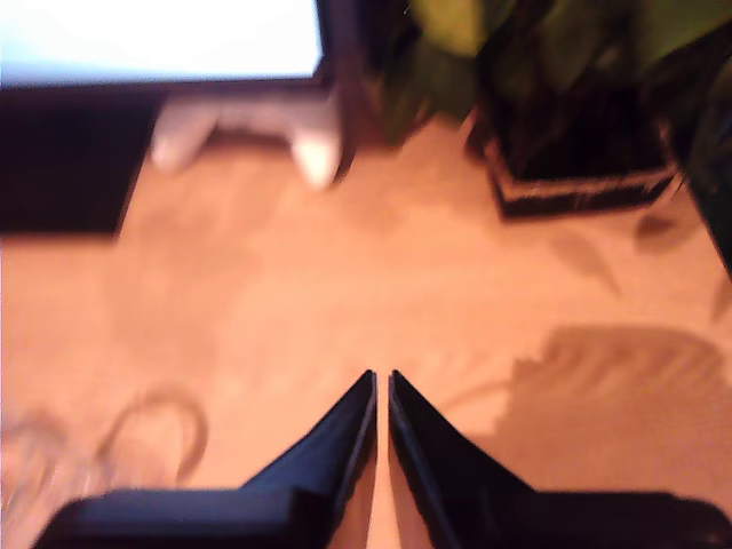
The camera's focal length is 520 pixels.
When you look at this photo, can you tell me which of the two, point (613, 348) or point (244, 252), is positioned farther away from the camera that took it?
Depth comparison of point (613, 348) and point (244, 252): the farther is point (244, 252).
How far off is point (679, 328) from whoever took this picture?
Point (679, 328) is at a depth of 35.2 cm.
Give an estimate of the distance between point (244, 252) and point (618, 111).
A string stretched from point (244, 252) to point (618, 111) would measure 32.2 cm.
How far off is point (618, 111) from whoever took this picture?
In this image, the depth of point (618, 111) is roughly 42.6 cm.
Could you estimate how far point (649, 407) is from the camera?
The range from the camera to point (649, 407) is 32.7 cm.
